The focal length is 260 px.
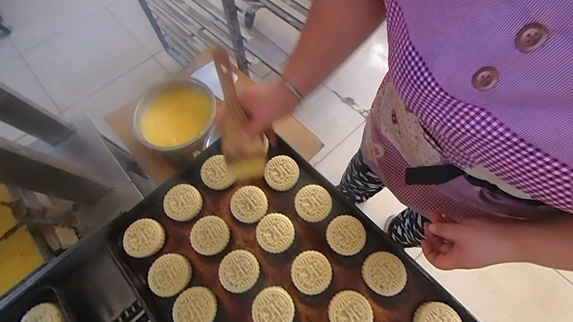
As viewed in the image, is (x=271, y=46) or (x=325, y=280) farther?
(x=271, y=46)

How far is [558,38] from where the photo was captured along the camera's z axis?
0.15 metres

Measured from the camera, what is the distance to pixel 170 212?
52.2cm

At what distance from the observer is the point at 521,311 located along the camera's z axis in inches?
41.64

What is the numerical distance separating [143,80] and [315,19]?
64.71 inches

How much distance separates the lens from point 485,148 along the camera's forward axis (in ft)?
0.74

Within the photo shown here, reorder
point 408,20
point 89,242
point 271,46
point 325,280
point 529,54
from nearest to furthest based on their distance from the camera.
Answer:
point 529,54 < point 408,20 < point 325,280 < point 89,242 < point 271,46

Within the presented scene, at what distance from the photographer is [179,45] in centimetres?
142.1

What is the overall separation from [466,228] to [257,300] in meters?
0.35

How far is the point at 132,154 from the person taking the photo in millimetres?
777

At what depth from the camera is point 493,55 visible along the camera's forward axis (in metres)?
0.18

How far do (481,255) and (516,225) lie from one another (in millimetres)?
59

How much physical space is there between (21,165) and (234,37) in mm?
580

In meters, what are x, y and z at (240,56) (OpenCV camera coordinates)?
(-0.146, -0.332, 0.835)

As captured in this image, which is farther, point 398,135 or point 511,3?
point 398,135

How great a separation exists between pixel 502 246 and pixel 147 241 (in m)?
0.57

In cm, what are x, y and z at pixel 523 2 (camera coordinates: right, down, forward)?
(14.5, -9.7, 16.1)

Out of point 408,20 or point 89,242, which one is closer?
point 408,20

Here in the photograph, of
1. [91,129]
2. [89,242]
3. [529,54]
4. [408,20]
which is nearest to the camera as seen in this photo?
[529,54]

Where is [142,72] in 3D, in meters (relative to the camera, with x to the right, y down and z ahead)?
(-0.901, -0.552, 1.650)

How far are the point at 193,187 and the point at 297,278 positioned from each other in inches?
10.80

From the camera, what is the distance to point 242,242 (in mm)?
520

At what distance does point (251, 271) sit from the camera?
0.48 m
